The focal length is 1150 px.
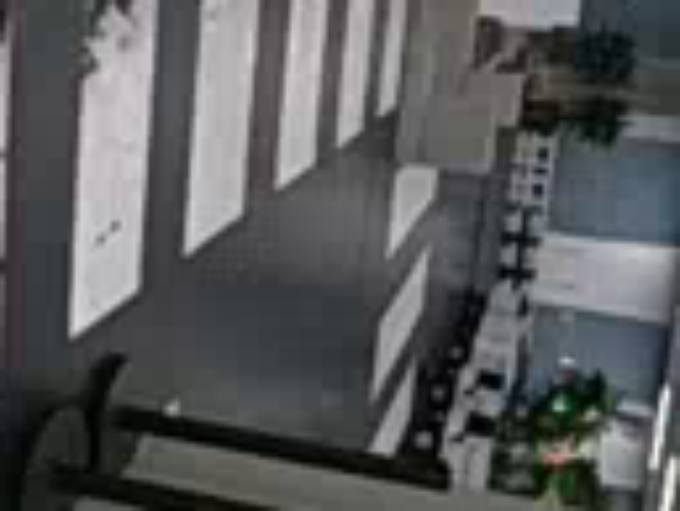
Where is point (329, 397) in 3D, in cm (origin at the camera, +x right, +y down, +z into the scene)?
(-6.1, 72.4, 600.5)

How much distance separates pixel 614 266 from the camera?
1390.3 centimetres

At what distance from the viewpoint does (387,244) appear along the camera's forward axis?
6.978 meters

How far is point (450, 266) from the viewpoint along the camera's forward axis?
10845 mm

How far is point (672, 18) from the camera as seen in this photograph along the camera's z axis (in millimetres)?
13161

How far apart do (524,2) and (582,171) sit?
534.8 centimetres

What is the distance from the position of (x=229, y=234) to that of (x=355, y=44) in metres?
1.708

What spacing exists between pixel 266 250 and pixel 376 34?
175.5 centimetres

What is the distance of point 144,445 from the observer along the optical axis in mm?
3247

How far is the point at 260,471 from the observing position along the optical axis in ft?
10.713

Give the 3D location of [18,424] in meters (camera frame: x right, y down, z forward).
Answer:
(-0.697, 0.362, 2.491)

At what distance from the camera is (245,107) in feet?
12.198

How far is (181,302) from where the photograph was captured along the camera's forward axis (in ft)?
11.244

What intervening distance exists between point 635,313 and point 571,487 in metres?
3.838

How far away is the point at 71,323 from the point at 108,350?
26.2 cm

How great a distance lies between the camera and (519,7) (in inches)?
344.78

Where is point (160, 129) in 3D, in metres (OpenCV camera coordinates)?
(-0.479, -0.340, 3.019)
